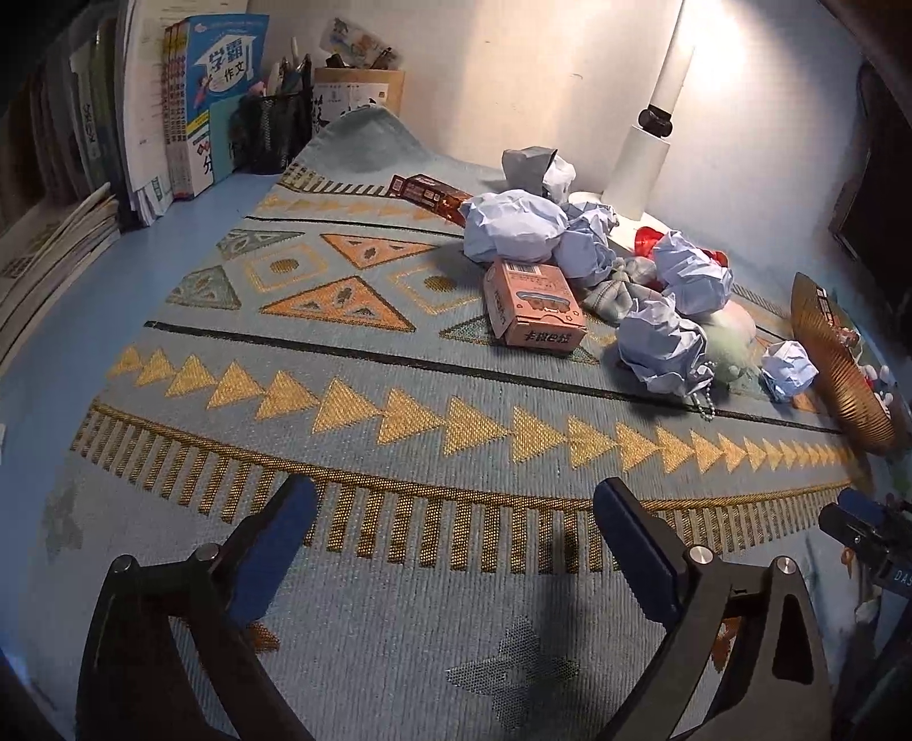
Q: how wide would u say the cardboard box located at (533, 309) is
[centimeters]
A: 5.4
